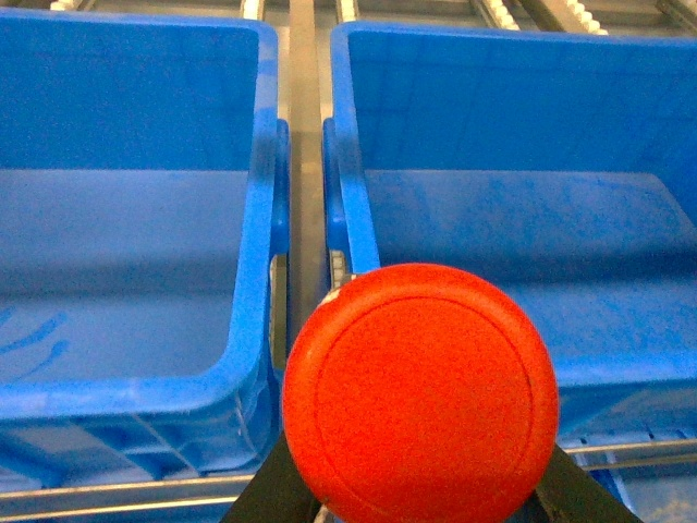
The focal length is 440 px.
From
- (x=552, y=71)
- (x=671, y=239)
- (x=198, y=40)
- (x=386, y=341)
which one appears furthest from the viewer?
(x=671, y=239)

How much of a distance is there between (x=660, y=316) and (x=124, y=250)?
510 mm

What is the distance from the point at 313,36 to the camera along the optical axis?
66.1cm

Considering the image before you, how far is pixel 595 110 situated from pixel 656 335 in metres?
0.231

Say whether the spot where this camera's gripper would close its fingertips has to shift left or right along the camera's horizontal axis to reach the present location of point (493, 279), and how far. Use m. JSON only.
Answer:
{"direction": "right", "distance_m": 0.121}

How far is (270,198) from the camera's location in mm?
242

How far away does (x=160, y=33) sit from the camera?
0.343 m

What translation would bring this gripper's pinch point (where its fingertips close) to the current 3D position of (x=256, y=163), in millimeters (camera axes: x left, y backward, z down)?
(70, -158, -88)

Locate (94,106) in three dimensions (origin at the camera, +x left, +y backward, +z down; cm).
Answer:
(23.7, -38.9, -15.1)

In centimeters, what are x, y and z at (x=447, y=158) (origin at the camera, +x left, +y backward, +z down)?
(-9.5, -48.5, -12.8)

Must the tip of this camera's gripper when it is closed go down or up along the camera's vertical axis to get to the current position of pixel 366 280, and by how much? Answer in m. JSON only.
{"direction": "up", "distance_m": 0.022}

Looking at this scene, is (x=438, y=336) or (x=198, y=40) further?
(x=198, y=40)

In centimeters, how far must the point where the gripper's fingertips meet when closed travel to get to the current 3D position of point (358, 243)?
13.2

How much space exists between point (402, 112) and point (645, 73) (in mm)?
234

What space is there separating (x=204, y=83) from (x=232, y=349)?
0.945 ft

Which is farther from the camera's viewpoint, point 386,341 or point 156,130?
point 156,130

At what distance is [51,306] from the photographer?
0.369 meters

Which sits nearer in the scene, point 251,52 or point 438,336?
point 438,336

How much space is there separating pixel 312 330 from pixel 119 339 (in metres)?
0.352

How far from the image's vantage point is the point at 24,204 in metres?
0.422

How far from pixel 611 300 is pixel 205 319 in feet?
1.248

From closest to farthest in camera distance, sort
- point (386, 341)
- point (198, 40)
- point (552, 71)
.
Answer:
point (386, 341)
point (198, 40)
point (552, 71)

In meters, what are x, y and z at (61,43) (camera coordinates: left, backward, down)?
(0.235, -0.344, -0.183)

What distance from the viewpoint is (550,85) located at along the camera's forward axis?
418mm

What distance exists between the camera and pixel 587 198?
0.502 meters

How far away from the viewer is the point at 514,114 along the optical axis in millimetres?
443

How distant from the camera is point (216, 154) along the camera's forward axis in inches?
17.40
